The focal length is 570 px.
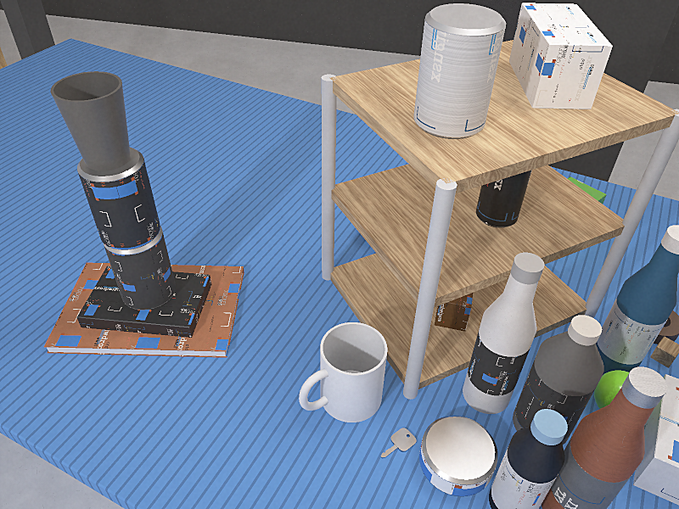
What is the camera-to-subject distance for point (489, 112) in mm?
621

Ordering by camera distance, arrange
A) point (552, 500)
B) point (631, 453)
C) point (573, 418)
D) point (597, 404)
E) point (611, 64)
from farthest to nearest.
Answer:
1. point (611, 64)
2. point (597, 404)
3. point (573, 418)
4. point (552, 500)
5. point (631, 453)

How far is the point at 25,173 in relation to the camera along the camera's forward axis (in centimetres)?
108.6

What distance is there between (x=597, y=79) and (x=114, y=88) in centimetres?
52.1

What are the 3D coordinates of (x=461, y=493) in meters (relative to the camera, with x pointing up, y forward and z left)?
(-0.262, 0.629, -0.133)

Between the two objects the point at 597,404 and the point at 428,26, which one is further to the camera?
the point at 597,404

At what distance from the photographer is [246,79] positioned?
2.832 meters

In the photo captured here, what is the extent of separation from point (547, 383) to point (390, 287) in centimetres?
29.8

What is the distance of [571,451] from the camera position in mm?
555

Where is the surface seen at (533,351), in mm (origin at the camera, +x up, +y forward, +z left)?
(-134, 792, -267)

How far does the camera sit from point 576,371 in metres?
0.595

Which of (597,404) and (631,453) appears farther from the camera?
(597,404)

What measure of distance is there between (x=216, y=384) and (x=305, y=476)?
17.1cm

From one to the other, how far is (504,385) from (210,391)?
0.365 metres

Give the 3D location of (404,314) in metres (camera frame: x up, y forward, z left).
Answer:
(-0.085, 0.819, -0.093)

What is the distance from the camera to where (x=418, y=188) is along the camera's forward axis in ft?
2.560

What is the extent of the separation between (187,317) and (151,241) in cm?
11.9

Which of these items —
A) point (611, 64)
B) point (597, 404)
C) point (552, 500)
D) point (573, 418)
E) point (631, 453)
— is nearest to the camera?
point (631, 453)

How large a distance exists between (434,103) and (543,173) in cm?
32.6

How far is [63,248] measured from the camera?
93.1 cm

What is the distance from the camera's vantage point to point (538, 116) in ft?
2.020

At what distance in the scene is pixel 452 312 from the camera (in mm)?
778
